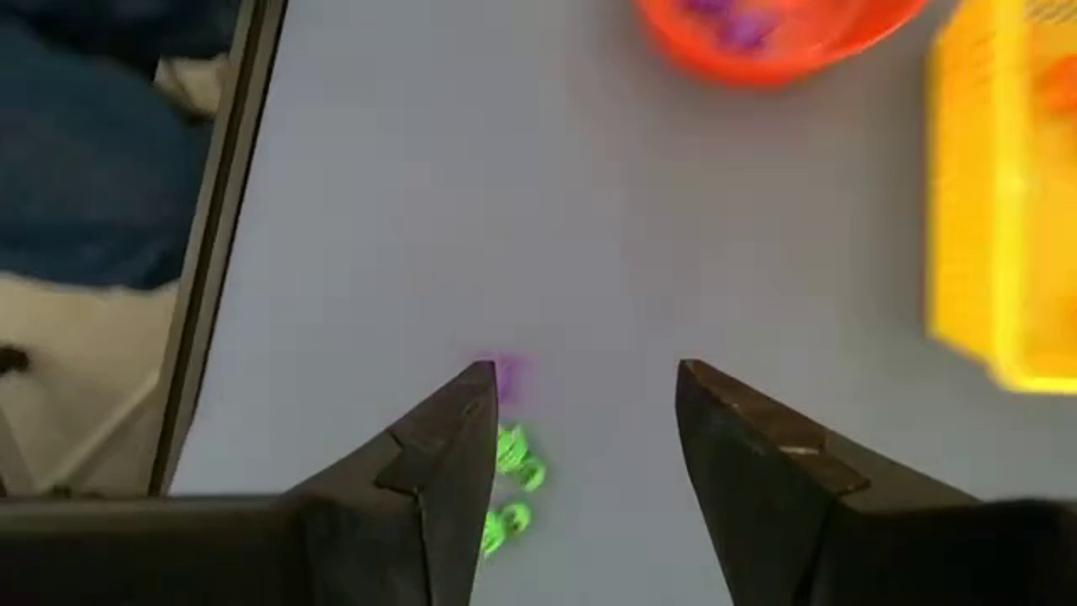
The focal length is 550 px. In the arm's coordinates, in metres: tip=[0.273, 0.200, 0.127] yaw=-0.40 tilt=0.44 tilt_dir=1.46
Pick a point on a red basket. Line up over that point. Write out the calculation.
Red basket: at (828, 31)
Where the gripper would land: (598, 367)
Offset right in the image ≈ 0.095 m
Offset up in the image ≈ 0.140 m
Image right, in the arm's axes = (cos(yaw), sin(yaw)) = (cos(-0.40), sin(-0.40)) = (0.921, -0.389)
Image up, in the arm's axes = (-sin(yaw), cos(yaw)) = (0.389, 0.921)
Move = offset right × image right + offset up × image up = 0.095 × (0.921, -0.389) + 0.140 × (0.389, 0.921) = (0.142, 0.092) m
Goal = tip + move = (0.273, 0.200) + (0.142, 0.092) = (0.415, 0.292) m
Distance to move = √(0.142² + 0.092²) = 0.169 m
Already lined up (within 0.02 m)? 0.169 ≥ 0.02, so no
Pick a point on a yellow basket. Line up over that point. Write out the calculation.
Yellow basket: at (1003, 142)
Where the gripper would land: (598, 367)
Offset right in the image ≈ 0.127 m
Offset up in the image ≈ 0.073 m
Image right, in the arm's axes = (cos(yaw), sin(yaw)) = (cos(-0.40), sin(-0.40)) = (0.921, -0.389)
Image up, in the arm's axes = (-sin(yaw), cos(yaw)) = (0.389, 0.921)
Move = offset right × image right + offset up × image up = 0.127 × (0.921, -0.389) + 0.073 × (0.389, 0.921) = (0.145, 0.018) m
Goal = tip + move = (0.273, 0.200) + (0.145, 0.018) = (0.418, 0.218) m
Distance to move = √(0.145² + 0.018²) = 0.146 m
Already lined up (within 0.02 m)? 0.146 ≥ 0.02, so no
